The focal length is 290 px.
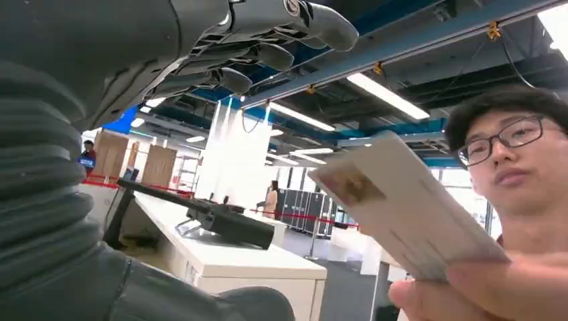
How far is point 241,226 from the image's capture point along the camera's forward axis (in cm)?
52.9
